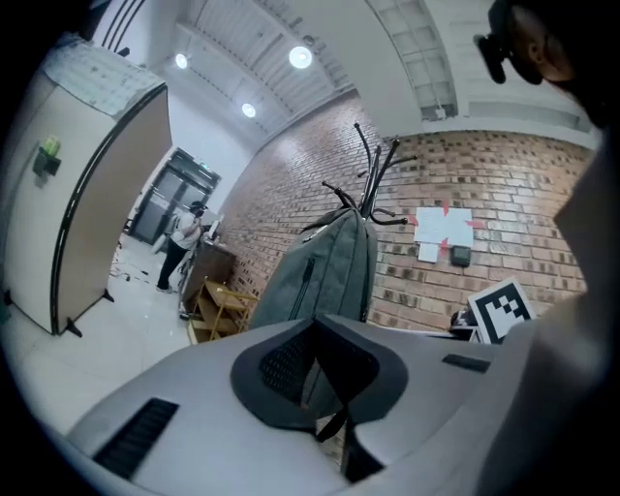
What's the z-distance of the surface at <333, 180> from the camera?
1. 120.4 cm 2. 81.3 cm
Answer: 1.
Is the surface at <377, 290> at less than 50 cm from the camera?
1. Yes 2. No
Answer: 2.
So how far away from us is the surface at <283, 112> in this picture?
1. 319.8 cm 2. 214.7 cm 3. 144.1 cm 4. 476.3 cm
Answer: 1.
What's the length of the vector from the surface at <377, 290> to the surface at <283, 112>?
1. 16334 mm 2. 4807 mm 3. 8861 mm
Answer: 2.
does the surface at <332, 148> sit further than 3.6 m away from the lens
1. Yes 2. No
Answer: 2.
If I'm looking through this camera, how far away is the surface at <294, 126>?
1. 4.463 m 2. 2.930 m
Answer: 2.
